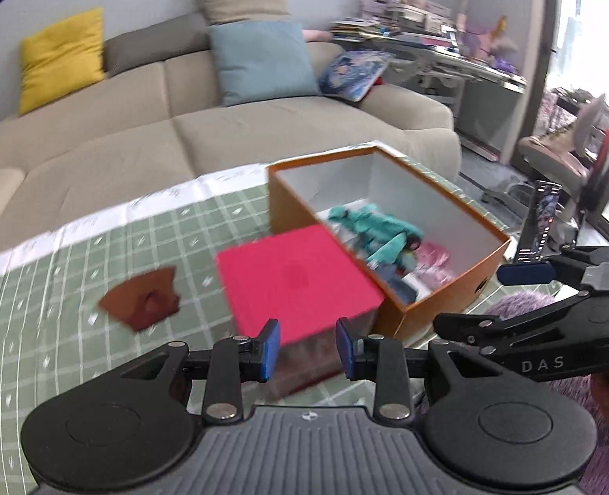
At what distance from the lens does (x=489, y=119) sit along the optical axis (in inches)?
68.37

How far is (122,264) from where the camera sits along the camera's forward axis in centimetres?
40.8

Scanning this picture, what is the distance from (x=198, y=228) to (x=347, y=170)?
272 mm

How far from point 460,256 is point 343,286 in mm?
245

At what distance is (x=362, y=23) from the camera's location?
3.871 ft

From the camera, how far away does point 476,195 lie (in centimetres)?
136.9

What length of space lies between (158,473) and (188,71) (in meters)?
1.329

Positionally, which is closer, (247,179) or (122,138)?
(247,179)

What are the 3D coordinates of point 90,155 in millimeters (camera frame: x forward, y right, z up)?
(745, -707, 306)

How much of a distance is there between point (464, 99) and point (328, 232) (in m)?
2.267

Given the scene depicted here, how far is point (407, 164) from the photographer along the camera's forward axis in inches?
17.06

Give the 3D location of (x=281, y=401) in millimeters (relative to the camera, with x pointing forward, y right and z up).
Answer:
(270, -24, -156)

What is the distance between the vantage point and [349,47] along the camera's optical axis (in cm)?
129.6

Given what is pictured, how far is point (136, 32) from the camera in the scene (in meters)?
0.854

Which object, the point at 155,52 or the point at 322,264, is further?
the point at 155,52

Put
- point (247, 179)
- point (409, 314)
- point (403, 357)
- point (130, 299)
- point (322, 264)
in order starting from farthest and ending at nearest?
point (247, 179) → point (130, 299) → point (322, 264) → point (409, 314) → point (403, 357)

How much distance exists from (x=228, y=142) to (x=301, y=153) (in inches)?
8.00

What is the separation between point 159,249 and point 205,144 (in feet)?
1.396

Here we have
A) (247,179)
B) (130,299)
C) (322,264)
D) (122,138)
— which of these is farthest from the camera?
(122,138)

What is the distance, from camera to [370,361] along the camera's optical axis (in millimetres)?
94

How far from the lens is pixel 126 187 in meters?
0.593

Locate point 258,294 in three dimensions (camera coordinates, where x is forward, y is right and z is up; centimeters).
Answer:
(23.4, -3.7, -3.7)

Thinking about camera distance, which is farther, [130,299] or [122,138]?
[122,138]
